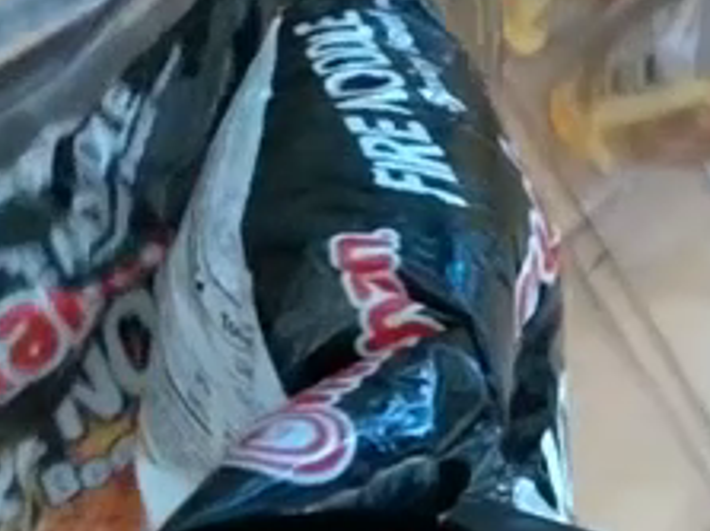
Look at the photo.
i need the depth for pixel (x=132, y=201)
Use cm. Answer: Roughly 16 cm.
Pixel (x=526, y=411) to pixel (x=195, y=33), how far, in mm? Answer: Roughly 88 mm.
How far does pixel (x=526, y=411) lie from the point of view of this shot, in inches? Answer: Roughly 4 in.
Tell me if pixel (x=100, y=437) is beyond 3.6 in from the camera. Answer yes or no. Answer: Yes.
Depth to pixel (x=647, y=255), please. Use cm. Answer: Roughly 32 cm.
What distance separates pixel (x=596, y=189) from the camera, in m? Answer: Roughly 0.31 m.
